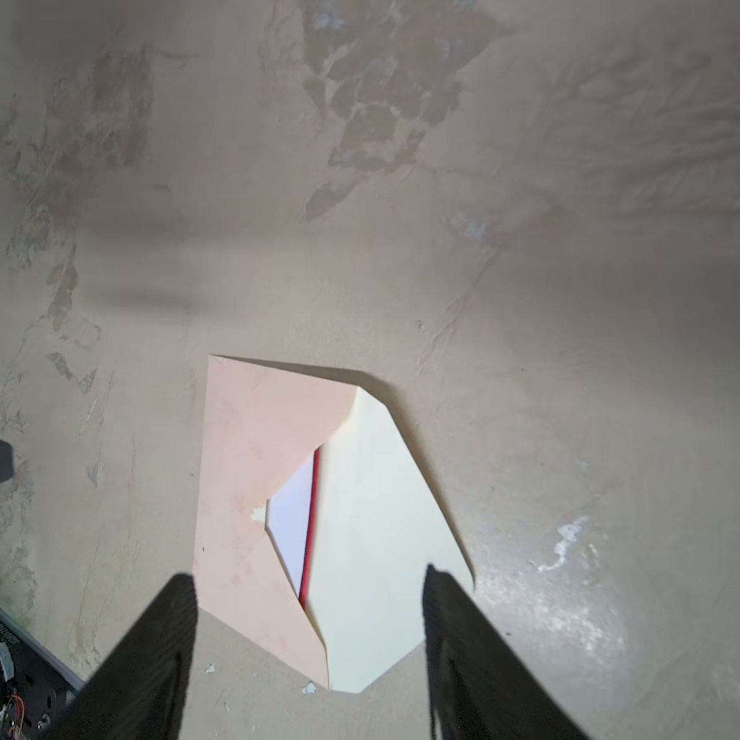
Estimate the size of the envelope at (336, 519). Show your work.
Real size ≈ 16.2 cm
Edge pixels: (324, 686), (346, 384)
Size in pixels = √((346 − 324)² + (686 − 384)²) = 303 px
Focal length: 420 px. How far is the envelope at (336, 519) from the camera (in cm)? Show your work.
Distance = focal length × real size / size in pixels = 420 × 16.2 / 303 = 22.5 cm
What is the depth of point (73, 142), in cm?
34.2
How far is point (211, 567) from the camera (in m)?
0.28
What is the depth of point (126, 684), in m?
0.06
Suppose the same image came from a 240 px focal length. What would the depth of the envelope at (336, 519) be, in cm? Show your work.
Distance = focal length × real size / size in pixels = 240 × 16.2 / 303 = 12.8 cm
